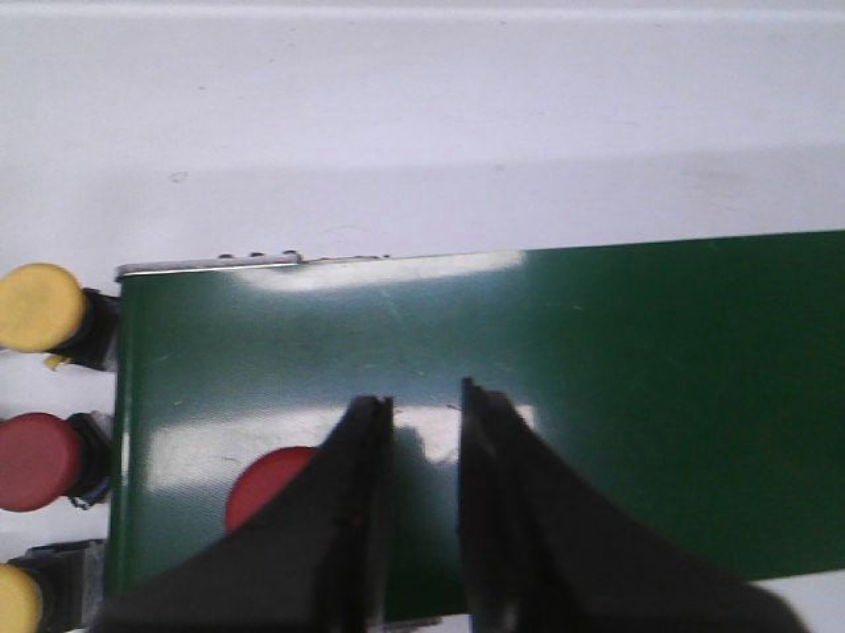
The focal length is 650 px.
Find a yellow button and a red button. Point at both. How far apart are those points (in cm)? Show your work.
Yellow button: at (42, 300), depth: about 26.7 cm
Red button: at (40, 447), depth: about 25.3 cm
Difference across the image: about 5.7 cm
Depth difference = 26.7 - 25.3 = 1.4 cm
Straight-line distance = sqrt(difference across the image^2 + depth difference^2) = sqrt(5.7^2 + 1.4^2) = 5.9 cm
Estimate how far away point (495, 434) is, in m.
0.10
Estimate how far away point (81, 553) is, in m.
0.29
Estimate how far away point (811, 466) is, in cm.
27.3
